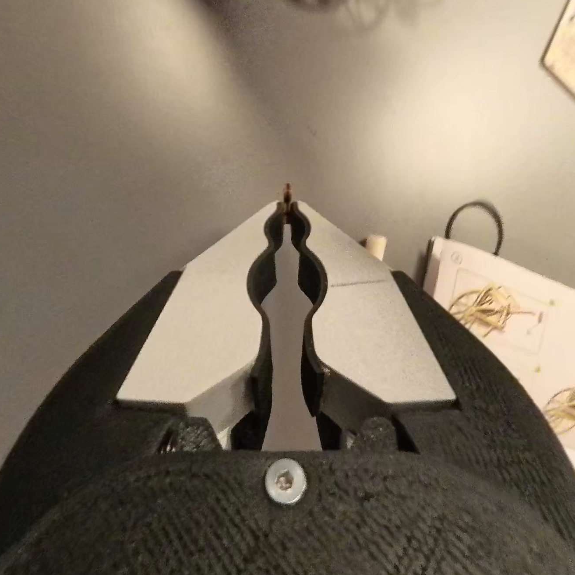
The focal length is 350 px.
State how much farther from the camera the point at (495, 73) is than the point at (23, 162).
a) 7.4 centimeters
b) 4.4 centimeters
a)
Tell me how far into the scene the point at (571, 399) sits, measured from the camera.
a) 34.2 centimeters
b) 21.6 centimeters
b)
Need depth of the point at (181, 126) from the camera.
a) 15.1 centimeters
b) 7.9 centimeters
a)
Say the depth of the point at (518, 217).
a) 42.3 centimeters
b) 21.4 centimeters
b)
distance camera the point at (265, 281)
a) 16.8 centimeters
b) 10.5 centimeters
b)
Less than 4.1 centimeters between the lens and the point at (193, 287)?
a) Yes
b) No
b)
